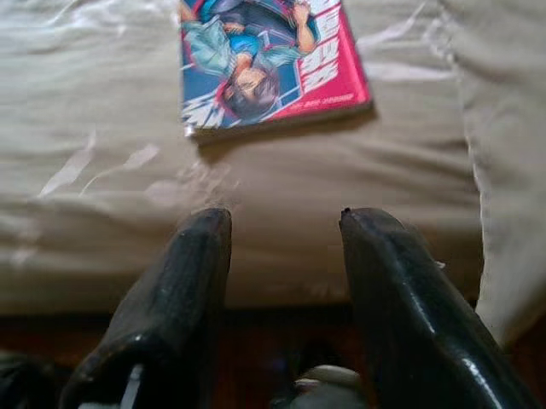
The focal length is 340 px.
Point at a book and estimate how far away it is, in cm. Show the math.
Location: (268, 63)
Edge pixels: (181, 71), (362, 68)
Size in the image = √((362 − 181)² + (71 − 68)²) = 181 px
Physical size ≈ 14.0 cm
Distance from the camera = focal length × physical size ÷ size in the image = 340 × 14.0 ÷ 181 = 26.3 cm
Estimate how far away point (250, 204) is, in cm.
23.6
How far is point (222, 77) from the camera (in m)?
0.261
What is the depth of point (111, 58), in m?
0.292
